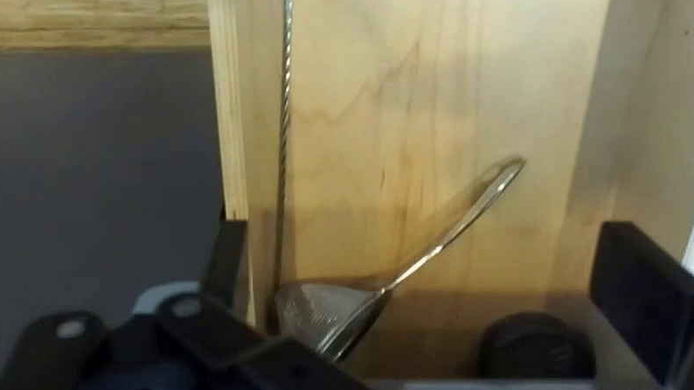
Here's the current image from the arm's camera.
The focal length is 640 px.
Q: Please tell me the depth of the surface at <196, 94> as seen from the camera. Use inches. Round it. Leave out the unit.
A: 29
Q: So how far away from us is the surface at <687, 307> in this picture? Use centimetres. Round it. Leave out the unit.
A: 13
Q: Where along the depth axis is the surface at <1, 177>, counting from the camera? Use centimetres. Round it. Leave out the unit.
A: 55
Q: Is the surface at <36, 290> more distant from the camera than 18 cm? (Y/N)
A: Y
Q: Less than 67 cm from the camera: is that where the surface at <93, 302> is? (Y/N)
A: Y
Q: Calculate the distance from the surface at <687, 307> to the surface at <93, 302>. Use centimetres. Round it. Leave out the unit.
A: 36
